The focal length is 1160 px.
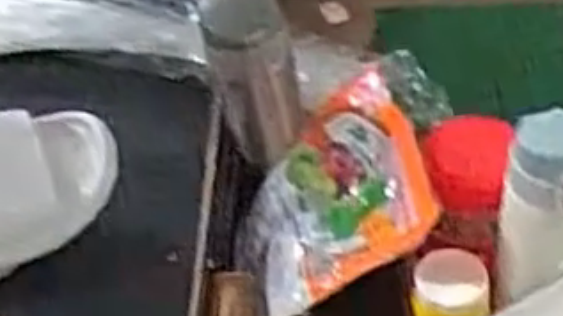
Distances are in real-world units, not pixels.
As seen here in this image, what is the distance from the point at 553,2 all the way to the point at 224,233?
0.424m

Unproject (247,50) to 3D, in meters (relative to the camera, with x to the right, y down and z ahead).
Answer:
(-0.025, -0.079, 0.863)

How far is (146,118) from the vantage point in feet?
3.244

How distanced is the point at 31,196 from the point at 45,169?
0.82 inches

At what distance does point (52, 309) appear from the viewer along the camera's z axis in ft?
2.695

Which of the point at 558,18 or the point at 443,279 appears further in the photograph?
the point at 558,18

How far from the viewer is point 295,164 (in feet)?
2.944

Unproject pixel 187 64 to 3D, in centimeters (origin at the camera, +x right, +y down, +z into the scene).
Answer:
(-7.9, -7.9, 99.6)

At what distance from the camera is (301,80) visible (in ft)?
3.328

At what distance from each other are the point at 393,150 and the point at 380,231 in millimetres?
68

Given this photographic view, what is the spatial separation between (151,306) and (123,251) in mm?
43

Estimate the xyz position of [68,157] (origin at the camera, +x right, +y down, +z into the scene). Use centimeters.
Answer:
(-15.5, 0.0, 86.2)

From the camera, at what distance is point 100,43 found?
0.995 meters

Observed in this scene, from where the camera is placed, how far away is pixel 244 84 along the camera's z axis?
3.075 ft

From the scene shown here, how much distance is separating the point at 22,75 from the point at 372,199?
13.15 inches

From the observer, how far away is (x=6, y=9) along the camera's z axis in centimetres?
101.9

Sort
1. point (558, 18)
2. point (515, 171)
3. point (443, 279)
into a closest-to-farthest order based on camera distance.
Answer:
point (515, 171) < point (443, 279) < point (558, 18)

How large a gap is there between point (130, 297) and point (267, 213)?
5.86 inches

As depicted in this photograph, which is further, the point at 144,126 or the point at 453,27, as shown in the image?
the point at 453,27

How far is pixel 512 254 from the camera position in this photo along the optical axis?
0.818 m

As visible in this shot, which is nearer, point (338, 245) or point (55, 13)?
point (338, 245)

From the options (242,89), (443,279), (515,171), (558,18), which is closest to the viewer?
(515,171)

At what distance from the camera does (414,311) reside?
82.2 cm
